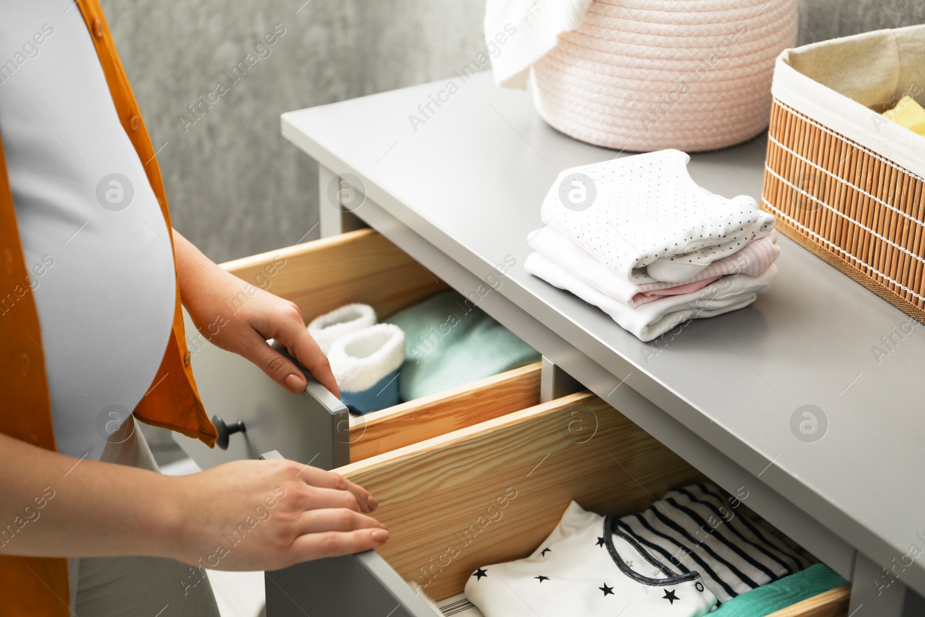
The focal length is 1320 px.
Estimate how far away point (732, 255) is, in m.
1.038
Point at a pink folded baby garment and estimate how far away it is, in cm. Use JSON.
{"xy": [646, 291], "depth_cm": 102.3}
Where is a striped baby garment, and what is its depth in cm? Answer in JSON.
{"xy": [712, 541], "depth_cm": 115.7}
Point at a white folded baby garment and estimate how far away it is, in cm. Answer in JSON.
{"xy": [664, 306], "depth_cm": 102.2}
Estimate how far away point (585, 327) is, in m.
1.041
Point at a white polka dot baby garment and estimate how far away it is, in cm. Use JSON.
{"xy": [650, 217], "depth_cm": 104.9}
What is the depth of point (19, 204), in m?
0.882
